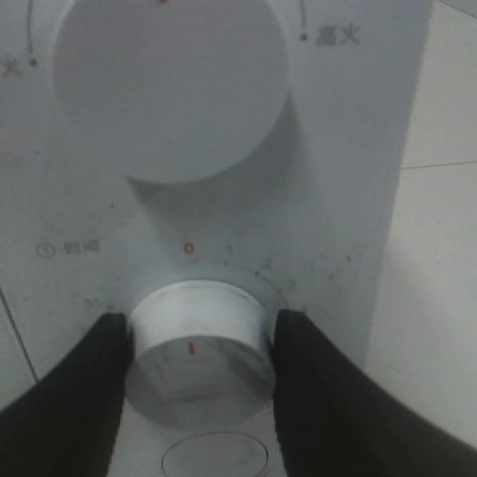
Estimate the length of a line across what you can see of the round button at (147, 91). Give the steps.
Actual size ≈ 3.6 cm
Edge pixels: (54, 91), (286, 91)
Size in pixels = 286 − 54 = 232 px
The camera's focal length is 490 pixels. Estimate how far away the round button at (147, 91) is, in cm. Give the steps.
Depth = focal length × actual size ÷ size in pixels = 490 × 3.6 ÷ 232 = 7.6 cm
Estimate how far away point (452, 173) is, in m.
0.404
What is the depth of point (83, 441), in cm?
7.9
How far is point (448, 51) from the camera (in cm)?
63.9
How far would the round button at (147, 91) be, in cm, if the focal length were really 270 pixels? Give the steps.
Depth = focal length × actual size ÷ size in pixels = 270 × 3.6 ÷ 232 = 4.2 cm
